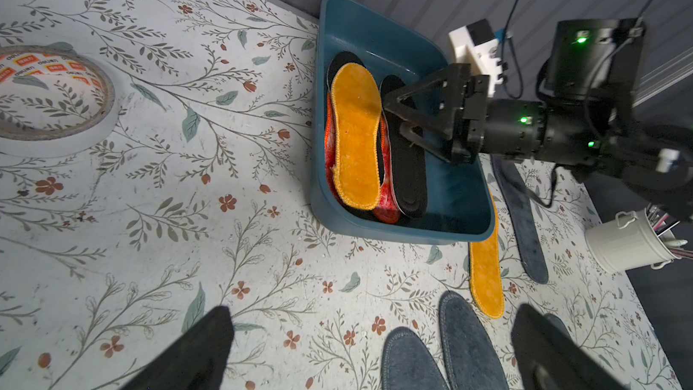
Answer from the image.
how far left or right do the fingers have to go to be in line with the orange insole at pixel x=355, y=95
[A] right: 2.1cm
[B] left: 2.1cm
B

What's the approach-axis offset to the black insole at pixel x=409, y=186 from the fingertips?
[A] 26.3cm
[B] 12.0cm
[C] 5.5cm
A

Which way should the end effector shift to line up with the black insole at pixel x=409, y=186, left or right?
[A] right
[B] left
A

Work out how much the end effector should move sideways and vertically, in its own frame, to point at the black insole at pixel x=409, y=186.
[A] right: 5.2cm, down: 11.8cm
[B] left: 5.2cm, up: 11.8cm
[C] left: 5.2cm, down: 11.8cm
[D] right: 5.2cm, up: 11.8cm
A

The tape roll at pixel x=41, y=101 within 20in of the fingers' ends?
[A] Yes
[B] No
A

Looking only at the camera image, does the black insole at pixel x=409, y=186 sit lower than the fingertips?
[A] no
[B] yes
A

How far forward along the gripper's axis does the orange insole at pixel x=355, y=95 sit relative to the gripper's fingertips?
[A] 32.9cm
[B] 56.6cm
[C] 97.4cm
A

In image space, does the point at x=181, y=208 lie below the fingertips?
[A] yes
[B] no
B

